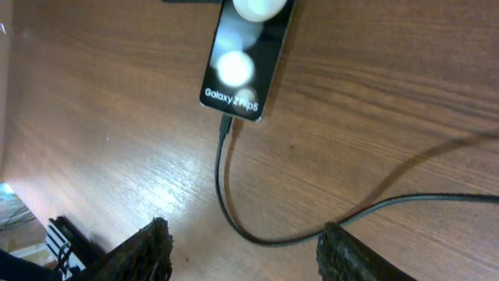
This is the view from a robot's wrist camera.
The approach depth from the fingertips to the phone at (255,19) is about 0.199 metres.
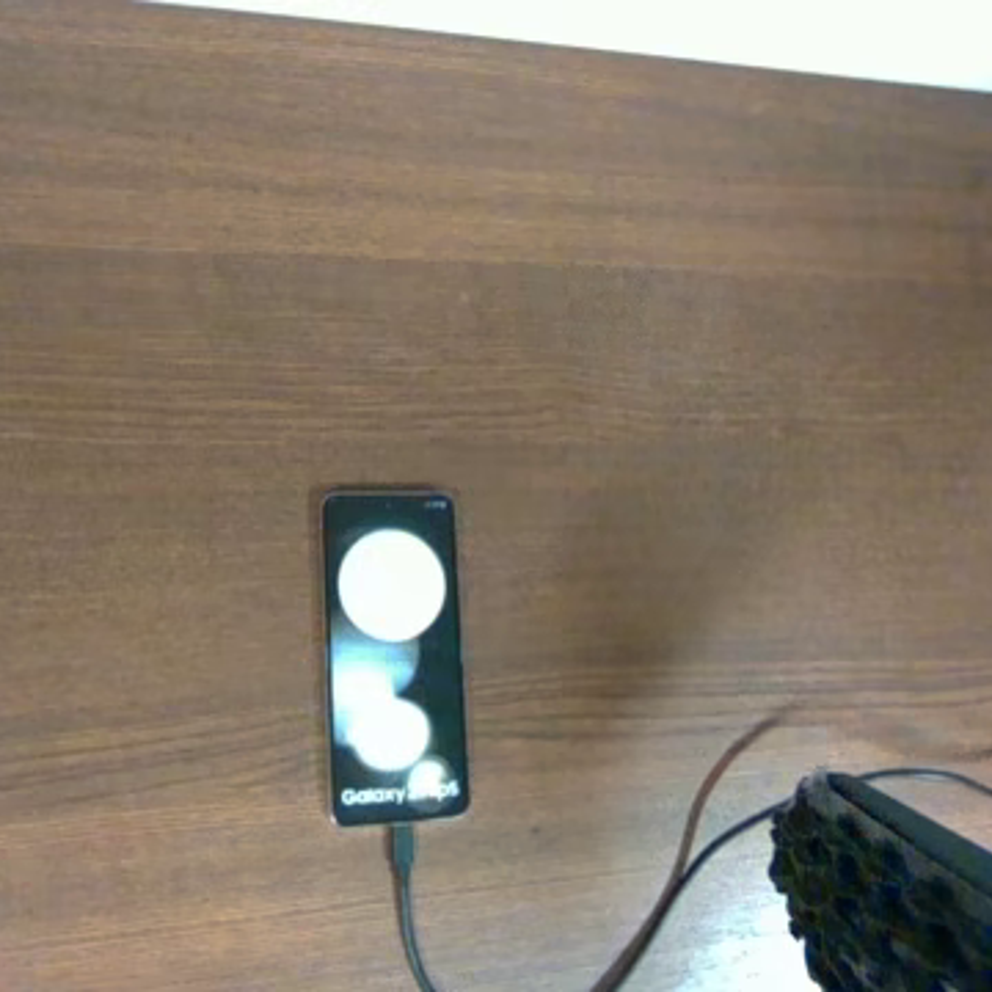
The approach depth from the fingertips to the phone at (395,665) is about 0.300 metres.
